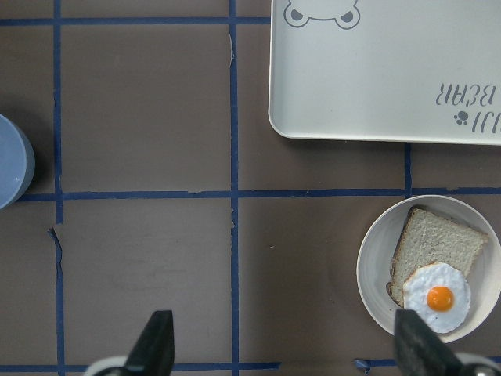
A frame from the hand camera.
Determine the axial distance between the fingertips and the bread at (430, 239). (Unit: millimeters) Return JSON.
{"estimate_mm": 318}
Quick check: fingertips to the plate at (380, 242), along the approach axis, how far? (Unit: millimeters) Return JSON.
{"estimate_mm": 332}
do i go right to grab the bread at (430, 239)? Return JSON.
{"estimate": true}
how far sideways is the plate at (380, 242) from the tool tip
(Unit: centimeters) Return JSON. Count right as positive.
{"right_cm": 16.2}
